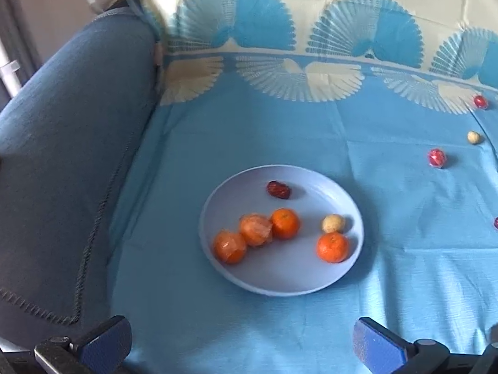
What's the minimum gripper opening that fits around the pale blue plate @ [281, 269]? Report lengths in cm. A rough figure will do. 19 cm
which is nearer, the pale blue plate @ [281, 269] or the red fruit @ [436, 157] the pale blue plate
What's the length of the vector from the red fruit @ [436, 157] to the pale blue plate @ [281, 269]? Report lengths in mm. 319 mm
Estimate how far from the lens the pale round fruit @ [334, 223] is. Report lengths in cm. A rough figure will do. 40 cm
